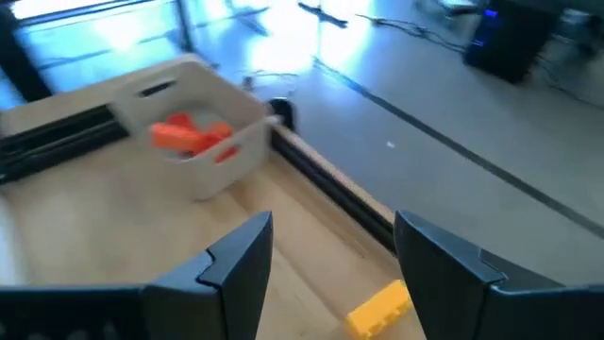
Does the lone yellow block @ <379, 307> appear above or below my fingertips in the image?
below
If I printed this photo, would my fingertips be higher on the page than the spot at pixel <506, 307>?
yes
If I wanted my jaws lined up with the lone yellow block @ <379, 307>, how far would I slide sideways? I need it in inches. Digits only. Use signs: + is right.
2.2
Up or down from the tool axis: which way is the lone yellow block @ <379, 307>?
down
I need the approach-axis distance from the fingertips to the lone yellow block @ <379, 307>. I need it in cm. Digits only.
12.0
